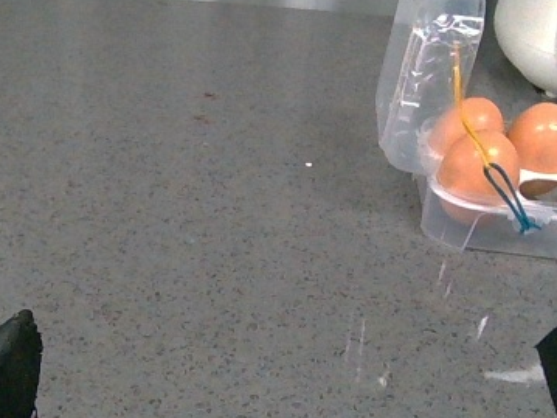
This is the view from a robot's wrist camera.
pixel column 259, row 372 or the box at column 511, row 221 farther away: The box at column 511, row 221.
deeper of pixel column 430, row 129 and pixel column 399, row 381: Pixel column 430, row 129.
d(pixel column 259, row 372, the box at column 511, row 221): 159 mm.
